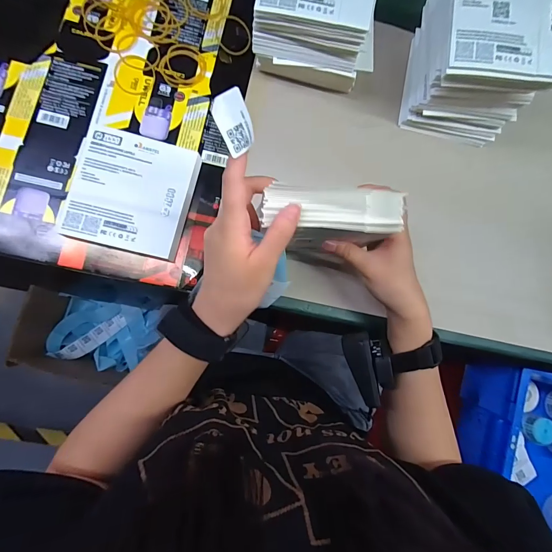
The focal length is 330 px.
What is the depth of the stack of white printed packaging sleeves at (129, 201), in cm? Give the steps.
Opposite edges: (72, 177), (188, 210)
True span ~ 12.9 cm
Span in the image = sqrt((188 - 72)**2 + (210 - 177)**2) = 121 px
Distance = focal length * true span / span in the image = 330 * 12.9 / 121 = 35.2 cm
